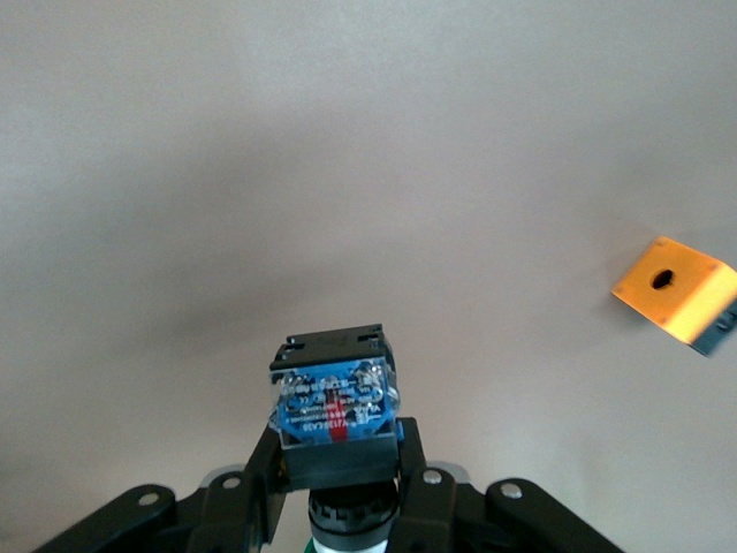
Q1. Guess how far the spot at pixel (503, 112) is from the lens. Give it in mm. Format: JSON
A1. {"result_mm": 366}

Q2. Estimate depth: the spot at pixel (599, 368). Give it in mm. Format: JSON
A2. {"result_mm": 489}

Q3. Say how far the spot at pixel (291, 312) is from the spot at pixel (669, 424). Give it in mm. Format: JSON
A3. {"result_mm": 476}

Q4. Measured from the camera, is the spot at pixel (514, 271) farther than the spot at pixel (669, 424)? Format: JSON
A4. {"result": false}

Q5. Need depth of the spot at pixel (221, 395) from the camera. Give it in mm. Format: JSON
A5. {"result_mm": 446}

Q6. Work out how far the spot at pixel (514, 271) is from the spot at pixel (314, 173). Give it in mm. Format: JSON
A6. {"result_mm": 209}

Q7. Looking at this photo, what's the depth of the spot at pixel (291, 312)? Give it in mm. Format: JSON
A7. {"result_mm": 418}

Q8. What distance separates the spot at pixel (314, 173) from the camera? Give it in mm. Format: JSON
A8. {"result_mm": 369}

